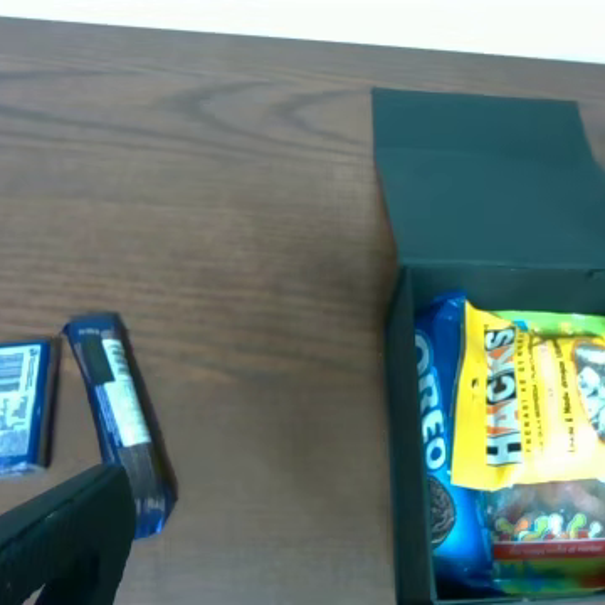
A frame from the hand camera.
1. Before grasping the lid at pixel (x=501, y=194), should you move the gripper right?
yes
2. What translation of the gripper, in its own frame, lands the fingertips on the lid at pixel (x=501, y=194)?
right by 0.092 m, then down by 0.036 m, then forward by 0.339 m
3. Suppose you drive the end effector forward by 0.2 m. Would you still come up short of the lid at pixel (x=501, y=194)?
yes
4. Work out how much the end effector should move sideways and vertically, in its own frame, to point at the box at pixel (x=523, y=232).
right by 0.095 m, then down by 0.046 m
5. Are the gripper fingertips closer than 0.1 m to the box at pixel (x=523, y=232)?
no
